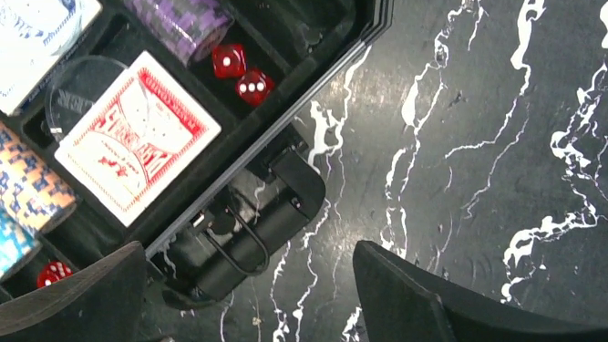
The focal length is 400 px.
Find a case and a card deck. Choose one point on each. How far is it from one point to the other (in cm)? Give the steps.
Case: at (310, 16), depth ≈ 23.9 cm
Card deck: at (146, 129), depth ≈ 24.1 cm
Gap across the image ≈ 12.1 cm
Depth gap = 24.1 − 23.9 = 0.2 cm
Total distance = √(gap across the image² + depth gap²) = √(12.1² + 0.2²) = 12.1 cm
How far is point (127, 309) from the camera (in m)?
0.124
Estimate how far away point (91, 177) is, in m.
0.252
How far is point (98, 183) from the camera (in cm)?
25.3
